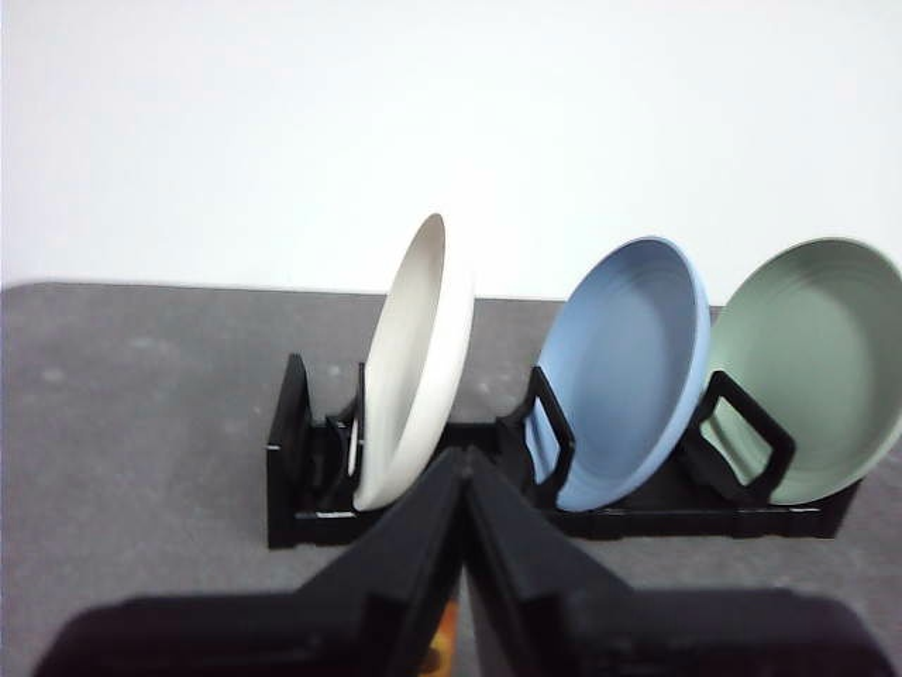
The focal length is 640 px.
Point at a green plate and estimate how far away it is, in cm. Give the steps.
Pixel: (806, 334)
Opposite edges: (805, 243), (805, 501)
Span in pixels = 501 - 243 = 258 px
Real span ≈ 19.7 cm
Distance from the camera = focal length * real span / span in pixels = 640 * 19.7 / 258 = 48.9 cm
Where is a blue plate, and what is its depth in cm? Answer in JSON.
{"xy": [625, 353], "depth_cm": 47.2}
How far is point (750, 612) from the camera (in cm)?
5.4
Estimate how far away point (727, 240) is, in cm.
82.3
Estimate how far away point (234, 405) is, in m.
0.542
